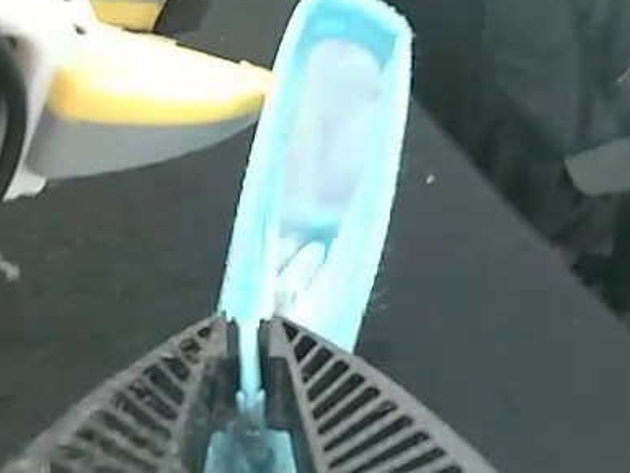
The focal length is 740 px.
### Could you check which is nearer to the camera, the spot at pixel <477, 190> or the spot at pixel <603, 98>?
The spot at pixel <477, 190>.

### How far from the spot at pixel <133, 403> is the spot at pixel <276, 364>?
Approximately 3 cm.

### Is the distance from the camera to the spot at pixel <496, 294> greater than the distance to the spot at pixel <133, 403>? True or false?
True.

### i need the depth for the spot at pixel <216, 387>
Approximately 12 cm.

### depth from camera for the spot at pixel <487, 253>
Approximately 48 cm.

